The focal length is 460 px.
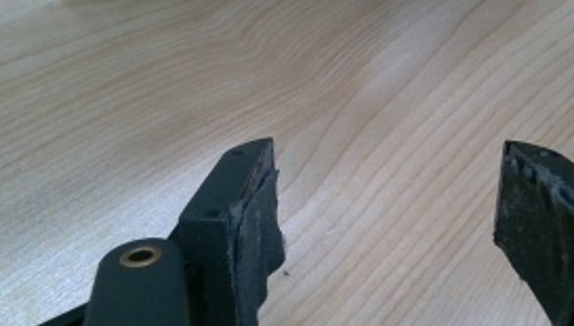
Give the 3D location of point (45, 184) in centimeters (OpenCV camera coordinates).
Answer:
(-7.7, 0.7, 15.6)

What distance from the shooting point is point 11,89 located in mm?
166

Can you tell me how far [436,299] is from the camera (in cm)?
16.4

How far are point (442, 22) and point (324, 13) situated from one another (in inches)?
2.37

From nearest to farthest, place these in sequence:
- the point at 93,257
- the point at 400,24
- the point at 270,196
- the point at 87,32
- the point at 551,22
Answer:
the point at 270,196, the point at 93,257, the point at 87,32, the point at 400,24, the point at 551,22

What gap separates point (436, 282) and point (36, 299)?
5.18 inches

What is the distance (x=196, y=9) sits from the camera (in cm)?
19.3

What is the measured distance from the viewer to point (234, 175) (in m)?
0.088

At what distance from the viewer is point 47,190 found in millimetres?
156

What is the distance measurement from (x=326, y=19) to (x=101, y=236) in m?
0.126

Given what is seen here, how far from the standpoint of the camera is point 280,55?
0.192m

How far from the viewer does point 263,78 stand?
186 mm

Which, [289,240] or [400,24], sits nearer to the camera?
[289,240]

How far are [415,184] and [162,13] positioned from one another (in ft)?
0.399

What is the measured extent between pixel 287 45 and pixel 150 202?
8.5 centimetres

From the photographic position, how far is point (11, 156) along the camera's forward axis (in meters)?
0.158

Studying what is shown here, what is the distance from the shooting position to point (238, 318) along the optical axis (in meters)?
0.078

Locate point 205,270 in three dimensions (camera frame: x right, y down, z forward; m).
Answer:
(-0.013, 0.017, 0.074)

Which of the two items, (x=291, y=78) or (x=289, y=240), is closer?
(x=289, y=240)

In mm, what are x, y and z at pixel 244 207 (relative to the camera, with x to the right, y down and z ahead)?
(-7, 8, 82)

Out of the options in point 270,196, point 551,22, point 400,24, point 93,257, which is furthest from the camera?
point 551,22

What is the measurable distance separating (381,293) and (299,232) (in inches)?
1.45
